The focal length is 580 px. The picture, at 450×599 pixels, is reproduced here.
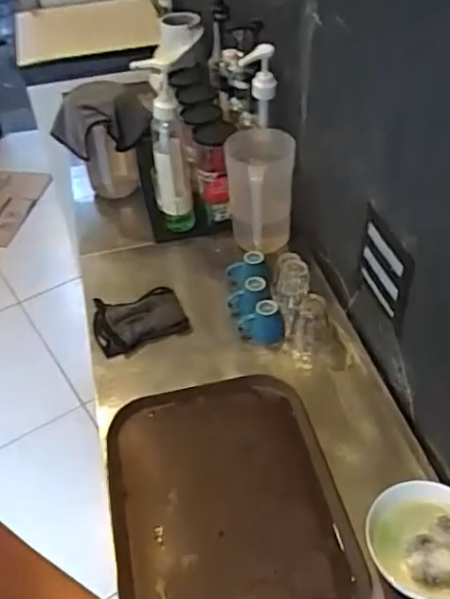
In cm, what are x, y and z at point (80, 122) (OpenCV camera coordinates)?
(-29.6, -36.2, 121.0)

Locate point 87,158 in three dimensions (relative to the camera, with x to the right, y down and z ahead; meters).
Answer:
(-0.292, -0.300, 1.256)

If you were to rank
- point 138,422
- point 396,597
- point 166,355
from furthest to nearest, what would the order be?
point 166,355
point 138,422
point 396,597

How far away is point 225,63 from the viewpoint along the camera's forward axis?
1.344 meters

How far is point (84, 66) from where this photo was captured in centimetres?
178.9

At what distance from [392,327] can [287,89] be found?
20.08 inches

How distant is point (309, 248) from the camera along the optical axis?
115.2 centimetres

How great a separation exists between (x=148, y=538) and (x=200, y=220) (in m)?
0.707

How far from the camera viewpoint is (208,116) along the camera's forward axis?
131.0 centimetres

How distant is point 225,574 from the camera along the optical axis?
719 mm

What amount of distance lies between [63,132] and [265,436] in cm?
77.8

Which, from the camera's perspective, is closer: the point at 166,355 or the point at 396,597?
the point at 396,597

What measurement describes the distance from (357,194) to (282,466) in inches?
19.31

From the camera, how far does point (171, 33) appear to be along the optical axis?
1614 millimetres

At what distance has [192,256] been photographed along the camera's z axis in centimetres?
126.3

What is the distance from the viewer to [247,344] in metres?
1.019

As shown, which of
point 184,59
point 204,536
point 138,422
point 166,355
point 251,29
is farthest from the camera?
point 184,59

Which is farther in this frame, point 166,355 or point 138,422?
point 166,355

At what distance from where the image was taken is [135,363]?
0.980 meters

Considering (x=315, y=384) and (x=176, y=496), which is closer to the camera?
(x=176, y=496)

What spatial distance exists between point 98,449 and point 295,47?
49.62 inches

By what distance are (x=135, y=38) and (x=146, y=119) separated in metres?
0.675

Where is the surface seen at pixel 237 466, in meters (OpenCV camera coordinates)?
(0.018, 0.243, 0.838)
